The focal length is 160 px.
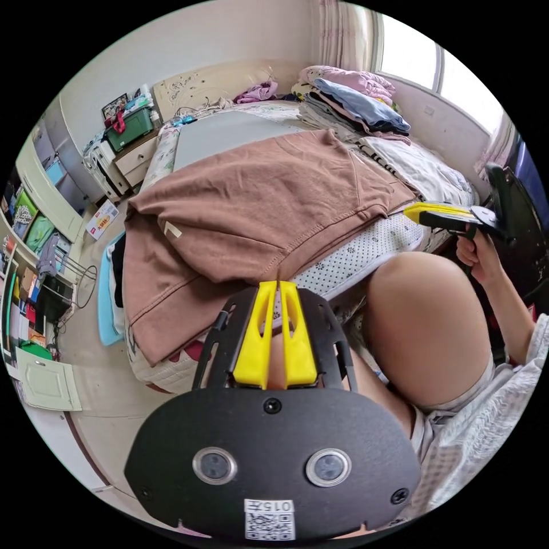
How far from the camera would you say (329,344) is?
0.238 feet

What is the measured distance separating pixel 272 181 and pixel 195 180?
0.458 feet

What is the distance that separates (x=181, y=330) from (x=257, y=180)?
0.246m

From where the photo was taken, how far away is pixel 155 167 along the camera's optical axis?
438 millimetres

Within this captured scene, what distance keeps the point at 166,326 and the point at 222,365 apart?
0.512 ft

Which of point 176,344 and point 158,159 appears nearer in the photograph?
point 176,344

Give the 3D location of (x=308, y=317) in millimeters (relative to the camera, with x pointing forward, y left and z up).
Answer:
(89, -18, -21)

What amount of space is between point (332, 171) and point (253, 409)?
337mm

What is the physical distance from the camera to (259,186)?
227 mm

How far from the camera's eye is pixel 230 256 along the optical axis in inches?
7.31

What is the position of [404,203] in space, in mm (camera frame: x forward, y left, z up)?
(246, -262, 157)

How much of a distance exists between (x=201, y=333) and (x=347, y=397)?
16.9 cm

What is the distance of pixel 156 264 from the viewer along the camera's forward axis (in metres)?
0.202

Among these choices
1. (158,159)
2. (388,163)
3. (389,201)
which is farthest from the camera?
(158,159)

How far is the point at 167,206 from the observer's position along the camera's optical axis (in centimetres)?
21.6

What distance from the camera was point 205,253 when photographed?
7.33 inches

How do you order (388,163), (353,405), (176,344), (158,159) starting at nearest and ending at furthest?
1. (353,405)
2. (176,344)
3. (388,163)
4. (158,159)

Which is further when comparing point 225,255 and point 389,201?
point 389,201

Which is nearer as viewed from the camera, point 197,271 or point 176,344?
point 176,344

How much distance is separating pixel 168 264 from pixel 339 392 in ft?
0.794

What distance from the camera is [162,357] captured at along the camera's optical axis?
153 mm

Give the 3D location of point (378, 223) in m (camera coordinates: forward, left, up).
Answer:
(0.220, -0.163, 0.090)

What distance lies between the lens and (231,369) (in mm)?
62
